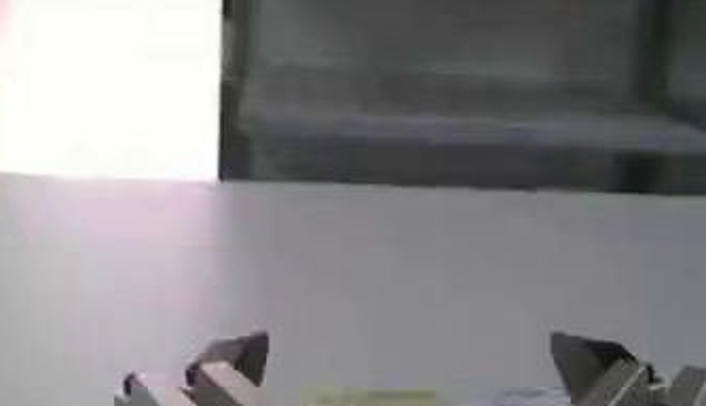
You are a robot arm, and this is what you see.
Point (280, 1) lies at roughly 146 cm from the camera.
The estimated depth of point (127, 339) from the camera is 38 cm.
The distance from the camera to point (248, 94) is 128 cm.
Of point (696, 34) and point (356, 301), the more distant from the viewpoint is point (696, 34).
distance from point (696, 34) to point (280, 1) is roughly 90 cm
Between point (60, 159) and point (428, 77), the one closer to the camera is point (428, 77).
Between point (356, 301) and point (127, 339), the distance is 14 cm.
